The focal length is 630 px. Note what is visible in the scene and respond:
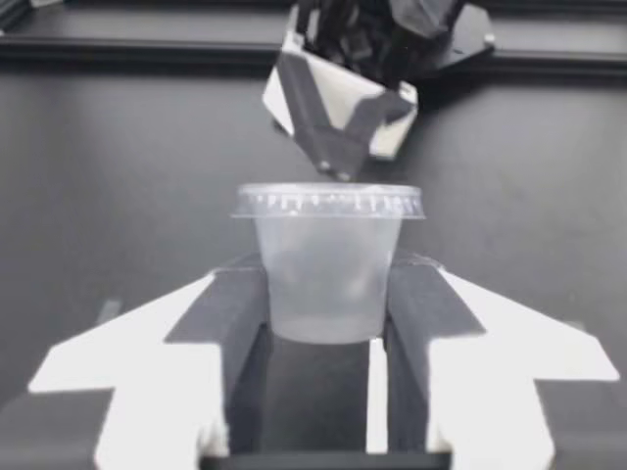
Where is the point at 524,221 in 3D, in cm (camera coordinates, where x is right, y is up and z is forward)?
(12.8, 0.7, 41.9)

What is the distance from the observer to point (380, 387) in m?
0.317

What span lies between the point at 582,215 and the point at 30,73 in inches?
20.44

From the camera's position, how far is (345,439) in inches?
11.65

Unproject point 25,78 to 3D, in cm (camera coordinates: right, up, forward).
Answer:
(-29.5, 14.7, 60.0)

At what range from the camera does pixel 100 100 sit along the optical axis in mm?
562

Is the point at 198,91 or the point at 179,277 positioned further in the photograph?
the point at 198,91

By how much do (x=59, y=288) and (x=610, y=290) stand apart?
0.329 m

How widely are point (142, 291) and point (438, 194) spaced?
0.211 metres

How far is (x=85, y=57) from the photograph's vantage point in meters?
0.624

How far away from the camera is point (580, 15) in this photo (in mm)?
695

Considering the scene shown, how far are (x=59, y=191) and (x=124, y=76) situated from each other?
0.615 ft

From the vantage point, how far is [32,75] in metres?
0.604

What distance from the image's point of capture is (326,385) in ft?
1.048

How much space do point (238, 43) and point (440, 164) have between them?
0.865 ft

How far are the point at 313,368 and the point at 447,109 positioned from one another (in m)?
0.298

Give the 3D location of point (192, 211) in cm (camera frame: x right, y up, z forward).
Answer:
(-9.7, 1.4, 43.4)

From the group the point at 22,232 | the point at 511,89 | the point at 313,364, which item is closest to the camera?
the point at 313,364

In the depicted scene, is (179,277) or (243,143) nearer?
(179,277)

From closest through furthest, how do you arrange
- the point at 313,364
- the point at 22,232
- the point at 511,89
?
the point at 313,364, the point at 22,232, the point at 511,89

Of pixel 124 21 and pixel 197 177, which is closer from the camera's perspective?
pixel 197 177

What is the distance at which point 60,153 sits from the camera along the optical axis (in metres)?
0.495

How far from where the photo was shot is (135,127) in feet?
1.718
